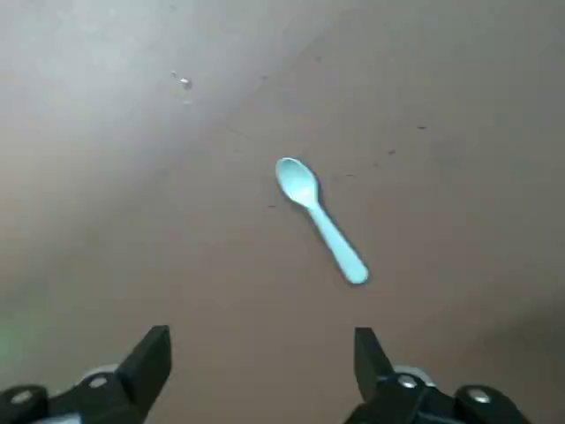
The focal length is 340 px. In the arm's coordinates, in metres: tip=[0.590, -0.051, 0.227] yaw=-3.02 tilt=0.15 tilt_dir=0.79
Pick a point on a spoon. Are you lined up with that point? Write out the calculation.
Spoon: at (319, 220)
Where the gripper would land: (299, 222)
Error right in the image ≈ 0.021 m
Error up in the image ≈ 0.005 m
Image right, in the arm's axes = (cos(yaw), sin(yaw)) = (cos(-3.02), sin(-3.02)) = (-0.993, -0.121)
Image up, in the arm's axes = (-sin(yaw), cos(yaw)) = (0.121, -0.993)
Move = error right × image right + error up × image up = 0.021 × (-0.993, -0.121) + 0.005 × (0.121, -0.993) = (-0.020, -0.008) m
Target = tip + move = (0.590, -0.051) + (-0.020, -0.008) = (0.570, -0.059) m
Distance to move = √((-0.020)² + (-0.008)²) = 0.022 m
Lined up (within 0.02 m)? 0.022 ≥ 0.02, so no
